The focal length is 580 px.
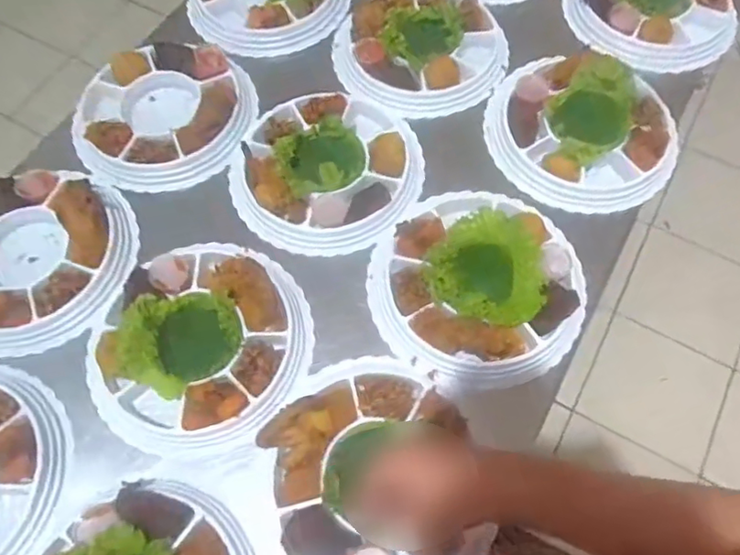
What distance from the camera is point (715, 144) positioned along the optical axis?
1.803 meters

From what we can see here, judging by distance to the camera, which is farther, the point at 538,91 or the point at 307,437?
the point at 538,91

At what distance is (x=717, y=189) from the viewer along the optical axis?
5.220 ft

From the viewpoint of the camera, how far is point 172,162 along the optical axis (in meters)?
0.693

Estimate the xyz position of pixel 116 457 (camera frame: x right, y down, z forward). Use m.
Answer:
(-0.239, 0.170, 0.542)

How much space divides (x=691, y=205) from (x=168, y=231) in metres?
1.450

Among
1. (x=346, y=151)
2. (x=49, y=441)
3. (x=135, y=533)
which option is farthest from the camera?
(x=346, y=151)

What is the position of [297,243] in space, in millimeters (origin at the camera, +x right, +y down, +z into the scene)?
(-82, -38, 645)

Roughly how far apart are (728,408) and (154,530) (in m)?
1.369

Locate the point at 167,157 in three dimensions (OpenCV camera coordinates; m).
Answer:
(-0.243, -0.144, 0.690)

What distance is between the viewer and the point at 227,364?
577 mm

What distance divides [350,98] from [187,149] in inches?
8.35

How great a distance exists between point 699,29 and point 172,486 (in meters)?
0.849

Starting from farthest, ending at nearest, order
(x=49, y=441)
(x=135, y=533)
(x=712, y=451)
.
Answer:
(x=712, y=451)
(x=49, y=441)
(x=135, y=533)

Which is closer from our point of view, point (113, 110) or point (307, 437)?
point (307, 437)

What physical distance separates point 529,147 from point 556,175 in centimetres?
4.5

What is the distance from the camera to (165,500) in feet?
1.679

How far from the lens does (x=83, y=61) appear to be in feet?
5.873

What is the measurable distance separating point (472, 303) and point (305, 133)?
11.43 inches

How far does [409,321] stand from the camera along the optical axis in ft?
1.933

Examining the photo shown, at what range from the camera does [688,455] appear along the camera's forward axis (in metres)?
1.349

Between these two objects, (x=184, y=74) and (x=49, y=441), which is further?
(x=184, y=74)

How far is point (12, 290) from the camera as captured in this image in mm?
631
